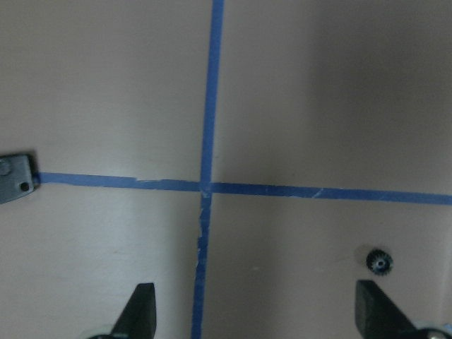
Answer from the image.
**Question:** Would the small dark toothed bearing gear located at (x=378, y=261) remain out ahead of the end effector after it moves 100 millimetres forward?
**Answer:** Yep.

**Question:** In the photo, does the small dark toothed bearing gear located at (x=378, y=261) appear to the left of the hand?
**Answer:** Nope.

